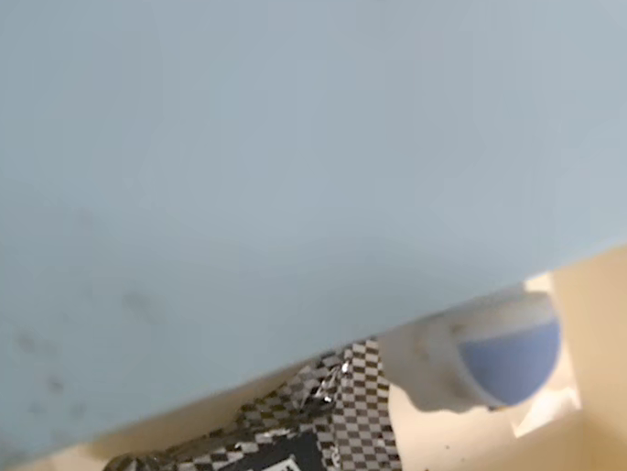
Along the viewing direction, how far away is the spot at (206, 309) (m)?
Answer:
0.067 metres, roughly.
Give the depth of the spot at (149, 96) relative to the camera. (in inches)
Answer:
Maybe 2.7 inches.
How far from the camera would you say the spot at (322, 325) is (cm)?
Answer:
About 7.0 centimetres from the camera.
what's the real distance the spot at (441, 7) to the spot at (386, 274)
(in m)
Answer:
That's roughly 0.033 metres.
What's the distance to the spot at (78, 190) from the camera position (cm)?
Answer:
6.5 centimetres or so.
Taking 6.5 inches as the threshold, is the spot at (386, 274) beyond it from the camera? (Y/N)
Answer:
N.
